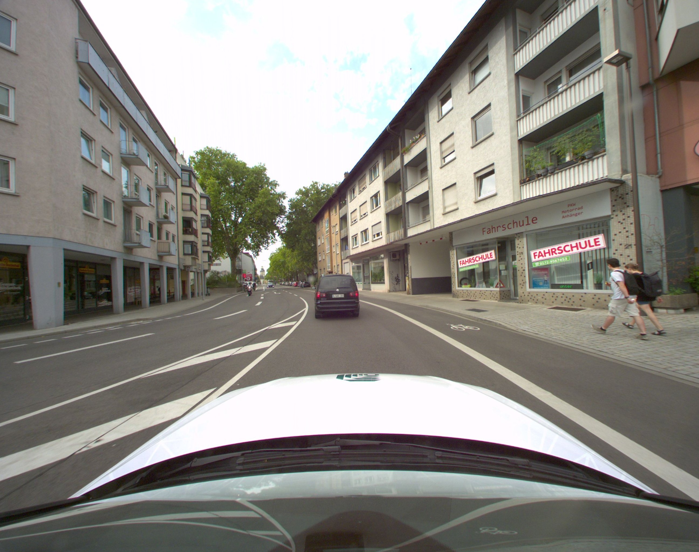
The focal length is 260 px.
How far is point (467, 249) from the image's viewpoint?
14.3 meters

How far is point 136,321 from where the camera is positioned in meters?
13.3

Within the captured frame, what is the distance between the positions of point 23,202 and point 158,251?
38.9 feet

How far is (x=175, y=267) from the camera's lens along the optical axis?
2614 centimetres

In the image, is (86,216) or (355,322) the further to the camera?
(86,216)

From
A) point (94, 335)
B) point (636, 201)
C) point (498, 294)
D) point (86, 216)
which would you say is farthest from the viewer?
point (86, 216)

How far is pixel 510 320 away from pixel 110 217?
21317 mm

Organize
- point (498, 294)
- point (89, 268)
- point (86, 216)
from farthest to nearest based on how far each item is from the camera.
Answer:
point (89, 268)
point (86, 216)
point (498, 294)

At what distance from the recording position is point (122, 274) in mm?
16372

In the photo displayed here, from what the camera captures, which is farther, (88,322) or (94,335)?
(88,322)

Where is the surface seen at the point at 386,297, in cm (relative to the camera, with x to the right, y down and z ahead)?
(239, 168, 1958)

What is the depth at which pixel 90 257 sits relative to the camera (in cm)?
1505

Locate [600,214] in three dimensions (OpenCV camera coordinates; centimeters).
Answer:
(787, -189, 836)

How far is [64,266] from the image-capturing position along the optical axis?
11584mm

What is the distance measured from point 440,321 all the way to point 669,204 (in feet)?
24.9

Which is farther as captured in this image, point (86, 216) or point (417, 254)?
point (417, 254)

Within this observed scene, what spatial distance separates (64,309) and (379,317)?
542 inches

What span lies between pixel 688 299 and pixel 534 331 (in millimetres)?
4556

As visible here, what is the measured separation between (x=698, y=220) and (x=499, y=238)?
235 inches

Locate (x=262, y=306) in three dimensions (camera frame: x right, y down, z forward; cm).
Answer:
(-614, 209, 1752)

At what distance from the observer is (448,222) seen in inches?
595

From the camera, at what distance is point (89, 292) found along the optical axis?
1858 centimetres

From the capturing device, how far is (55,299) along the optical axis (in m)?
11.0
